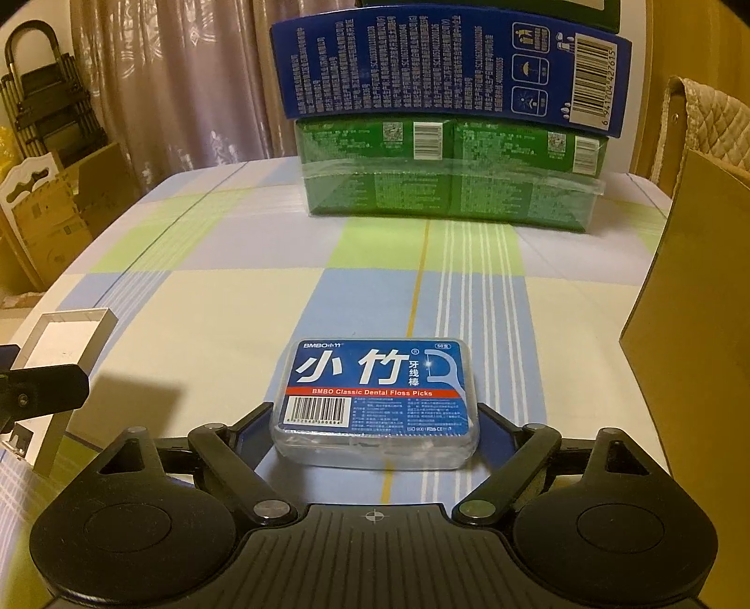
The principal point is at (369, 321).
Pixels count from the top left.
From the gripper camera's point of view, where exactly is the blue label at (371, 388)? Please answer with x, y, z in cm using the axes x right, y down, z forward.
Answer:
-0.1, 2.6, 14.1
